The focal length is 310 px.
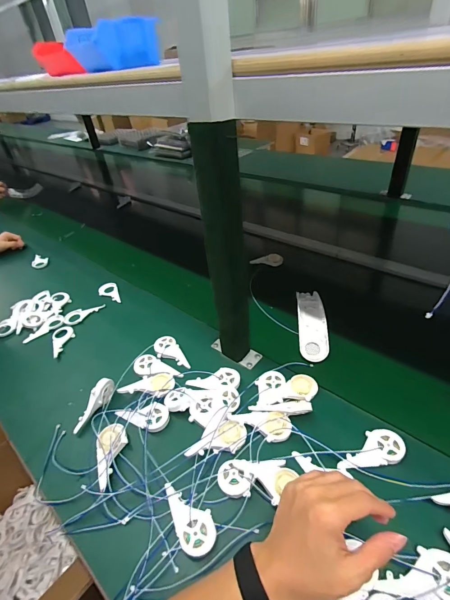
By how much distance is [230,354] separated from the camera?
59.5 cm

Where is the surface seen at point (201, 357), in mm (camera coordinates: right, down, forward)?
(-45, 111, 609)

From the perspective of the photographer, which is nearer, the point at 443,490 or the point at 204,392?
the point at 443,490

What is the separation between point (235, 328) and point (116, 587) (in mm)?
364

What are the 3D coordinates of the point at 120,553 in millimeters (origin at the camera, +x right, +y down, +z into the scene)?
(-127, 307, 379)

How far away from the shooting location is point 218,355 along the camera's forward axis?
1.997 ft

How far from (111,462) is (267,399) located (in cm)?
25.0

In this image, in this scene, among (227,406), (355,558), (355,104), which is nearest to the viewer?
(355,558)

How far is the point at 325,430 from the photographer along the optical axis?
0.470 meters

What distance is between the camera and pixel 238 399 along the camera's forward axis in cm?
51.5

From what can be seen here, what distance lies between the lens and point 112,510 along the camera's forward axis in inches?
16.42

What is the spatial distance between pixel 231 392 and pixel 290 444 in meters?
0.118

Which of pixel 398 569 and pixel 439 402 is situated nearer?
pixel 398 569

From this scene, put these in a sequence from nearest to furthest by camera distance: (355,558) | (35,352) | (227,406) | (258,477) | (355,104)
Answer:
1. (355,558)
2. (258,477)
3. (227,406)
4. (35,352)
5. (355,104)

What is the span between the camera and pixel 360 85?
1.456 m

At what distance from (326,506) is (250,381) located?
0.280 metres

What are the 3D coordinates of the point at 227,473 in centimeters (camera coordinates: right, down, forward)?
(0.3, 23.4, 42.4)

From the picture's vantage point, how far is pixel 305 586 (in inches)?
10.34

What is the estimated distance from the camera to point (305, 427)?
475mm

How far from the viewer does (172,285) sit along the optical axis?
0.837 meters

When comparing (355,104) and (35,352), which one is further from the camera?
(355,104)

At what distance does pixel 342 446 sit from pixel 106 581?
0.336 metres

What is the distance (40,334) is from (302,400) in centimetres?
59.4
